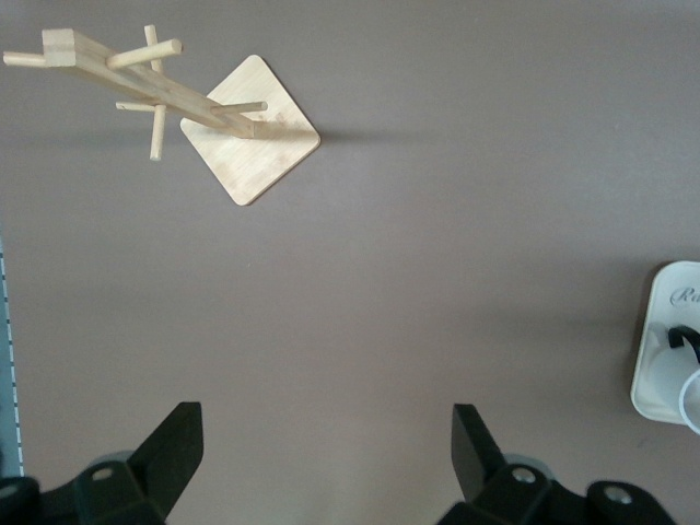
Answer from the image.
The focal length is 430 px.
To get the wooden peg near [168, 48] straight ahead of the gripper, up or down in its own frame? up
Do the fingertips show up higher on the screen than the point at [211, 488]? yes
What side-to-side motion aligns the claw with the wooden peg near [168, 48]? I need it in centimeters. left: 11.7 cm
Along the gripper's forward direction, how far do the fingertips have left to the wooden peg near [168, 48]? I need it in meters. 0.142 m
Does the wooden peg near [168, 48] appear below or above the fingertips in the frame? above
